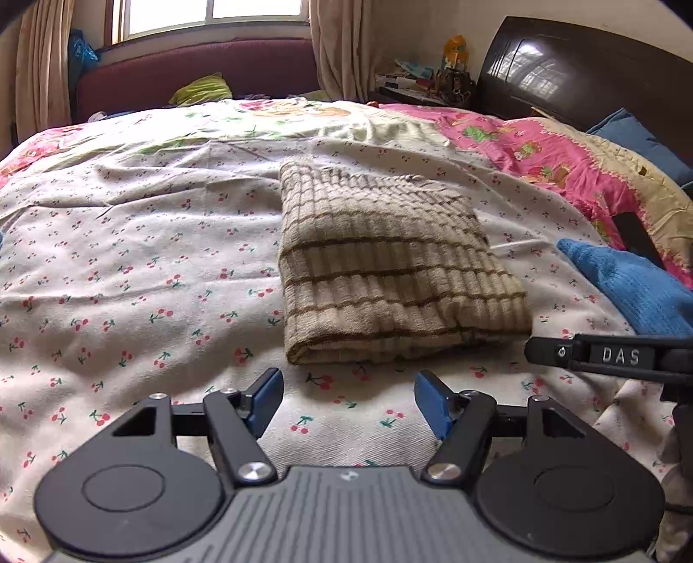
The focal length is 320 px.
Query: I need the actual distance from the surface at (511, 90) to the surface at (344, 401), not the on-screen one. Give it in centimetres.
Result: Approx. 140.9 cm
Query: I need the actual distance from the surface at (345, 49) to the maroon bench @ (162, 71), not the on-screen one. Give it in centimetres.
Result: Approx. 113.8 cm
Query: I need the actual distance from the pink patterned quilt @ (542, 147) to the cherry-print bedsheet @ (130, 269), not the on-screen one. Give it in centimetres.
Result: Approx. 85.2 cm
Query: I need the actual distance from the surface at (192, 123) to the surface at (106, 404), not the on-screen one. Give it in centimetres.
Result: Approx. 78.6 cm
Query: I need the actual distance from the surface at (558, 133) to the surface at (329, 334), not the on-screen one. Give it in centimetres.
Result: Approx. 81.4 cm
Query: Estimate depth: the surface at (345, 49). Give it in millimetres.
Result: Approx. 1489 mm
